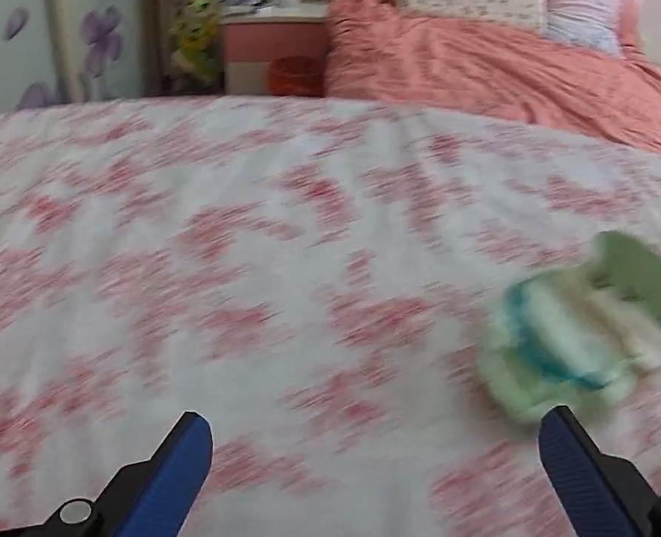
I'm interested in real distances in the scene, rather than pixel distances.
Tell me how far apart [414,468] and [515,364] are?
0.061 metres

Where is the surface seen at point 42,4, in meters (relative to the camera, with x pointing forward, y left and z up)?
(1.018, 0.890, 0.800)

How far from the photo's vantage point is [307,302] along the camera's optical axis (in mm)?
199

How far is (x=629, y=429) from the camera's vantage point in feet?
0.506

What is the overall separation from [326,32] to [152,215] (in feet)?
5.419

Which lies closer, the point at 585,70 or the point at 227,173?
the point at 227,173

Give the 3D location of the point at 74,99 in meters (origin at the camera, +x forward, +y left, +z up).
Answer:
(1.312, 0.880, 0.576)

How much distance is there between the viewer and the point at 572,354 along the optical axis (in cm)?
16.4

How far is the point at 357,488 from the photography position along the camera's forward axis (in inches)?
5.52

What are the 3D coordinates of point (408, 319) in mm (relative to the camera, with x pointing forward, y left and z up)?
(195, -33, -22)

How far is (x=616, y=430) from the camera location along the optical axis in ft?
0.505

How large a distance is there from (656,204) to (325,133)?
0.256 meters

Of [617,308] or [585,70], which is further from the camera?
[585,70]

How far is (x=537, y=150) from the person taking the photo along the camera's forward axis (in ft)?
1.045

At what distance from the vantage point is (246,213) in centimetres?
24.3

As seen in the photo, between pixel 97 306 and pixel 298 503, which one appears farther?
pixel 97 306

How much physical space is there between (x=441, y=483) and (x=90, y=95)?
5.678 feet

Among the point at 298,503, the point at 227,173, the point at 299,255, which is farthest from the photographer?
the point at 227,173

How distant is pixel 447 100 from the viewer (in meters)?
1.009

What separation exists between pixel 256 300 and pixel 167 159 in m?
0.141

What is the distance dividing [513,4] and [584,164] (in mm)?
1749

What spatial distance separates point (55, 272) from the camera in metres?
0.205

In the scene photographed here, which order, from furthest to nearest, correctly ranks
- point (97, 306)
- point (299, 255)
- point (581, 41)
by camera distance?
1. point (581, 41)
2. point (299, 255)
3. point (97, 306)
